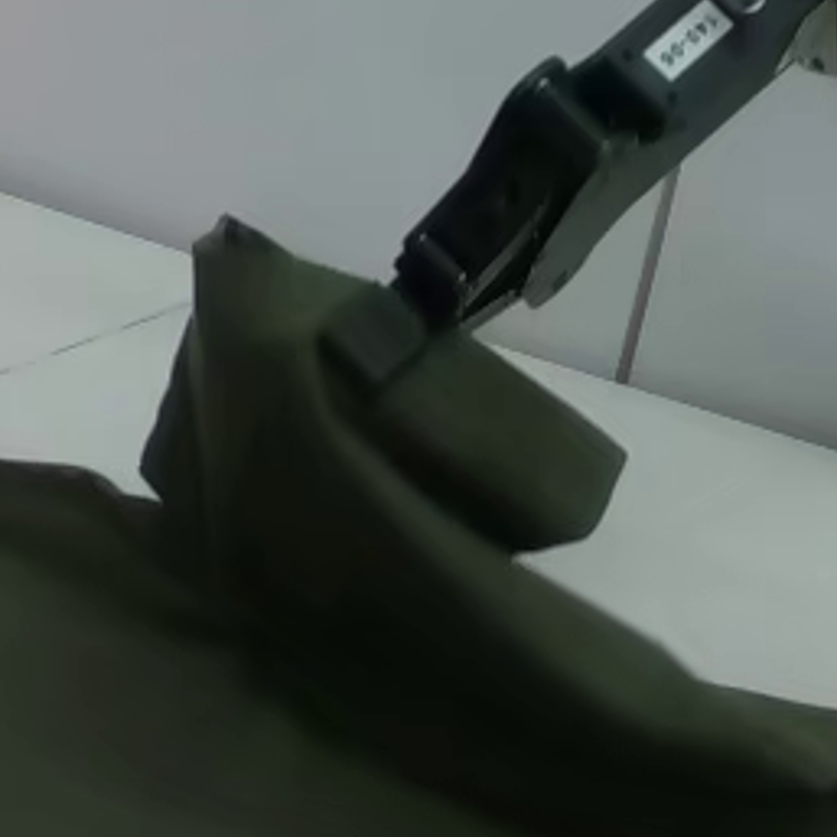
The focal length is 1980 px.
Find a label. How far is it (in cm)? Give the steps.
Position in the image: (708, 24)
Edges: (656, 71), (721, 12)
Apparent size = sqrt((721 - 656)**2 + (71 - 12)**2) = 88 px
True size ~ 2.2 cm
Distance = focal length * true size / apparent size = 1980 * 2.2 / 88 = 49.5 cm
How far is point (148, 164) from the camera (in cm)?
95.7
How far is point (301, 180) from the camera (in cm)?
92.7
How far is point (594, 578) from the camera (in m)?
0.66
